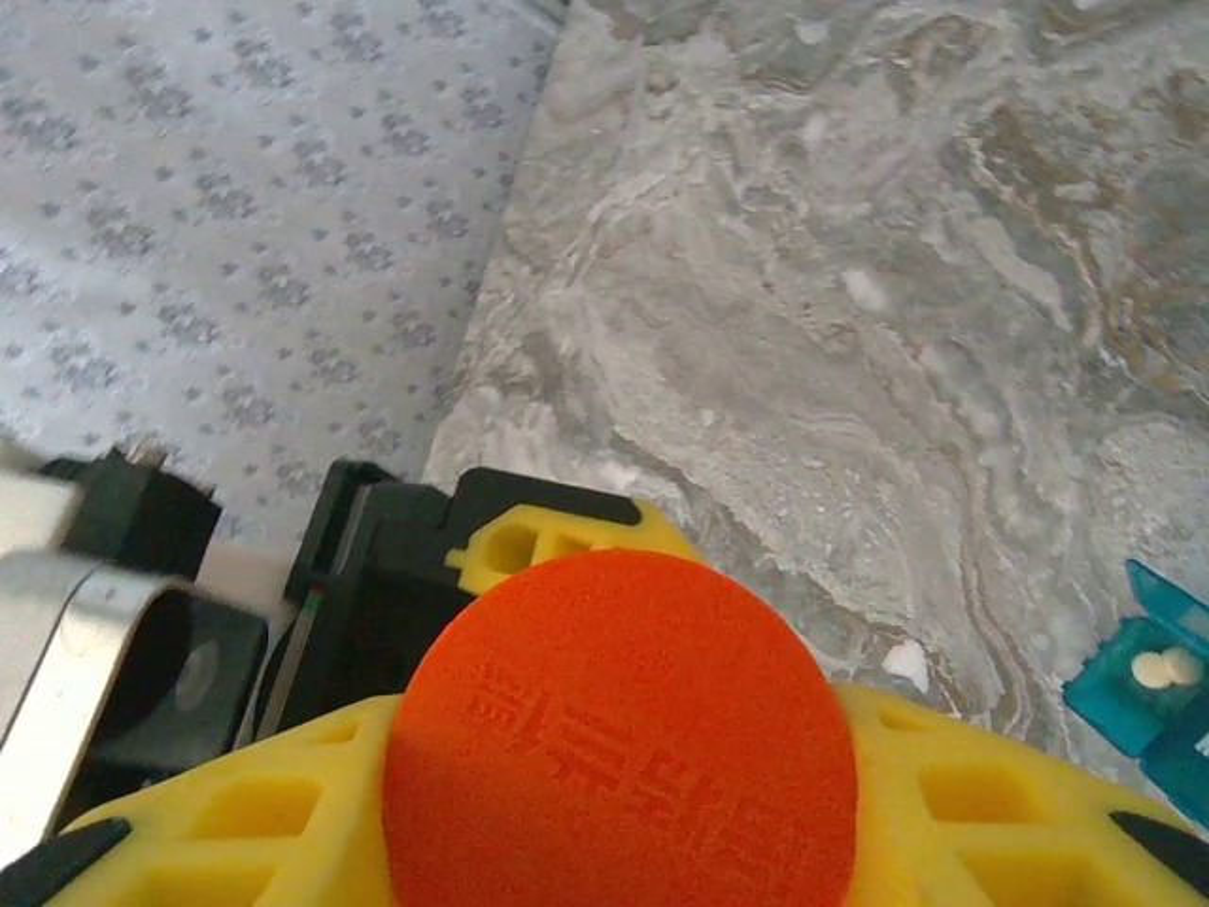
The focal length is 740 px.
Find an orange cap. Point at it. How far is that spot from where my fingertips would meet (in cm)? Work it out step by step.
Where the fingertips would meet: pixel (615, 733), depth ≈ 9.3 cm
Orange cap: pixel (618, 735), depth ≈ 7.1 cm
Ahead = object depth - fingertip depth = 7.1 - 9.3 = -2.2 cm
Right of the fingertips ≈ 0.0 cm
Down from the fingertips ≈ -0.8 cm
Distance = √(ahead² + right² + down²) = √((-2.2)² + 0.0² + (-0.8)²) = 2.3 cm
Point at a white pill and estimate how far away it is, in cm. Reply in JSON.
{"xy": [1153, 671], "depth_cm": 23.6}
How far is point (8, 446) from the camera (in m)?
0.112
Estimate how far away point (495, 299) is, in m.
0.684
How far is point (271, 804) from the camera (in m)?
0.066
